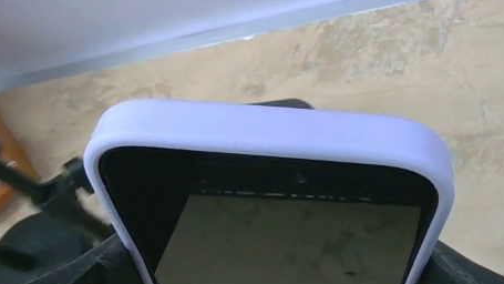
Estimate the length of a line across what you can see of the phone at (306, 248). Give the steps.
True span ≈ 7.2 cm
Edge pixels: (118, 233), (427, 259)
Span in pixels = √((427 − 118)² + (259 − 233)²) = 310 px
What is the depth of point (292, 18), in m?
0.510
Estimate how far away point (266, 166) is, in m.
0.089
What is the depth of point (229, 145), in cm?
8.6
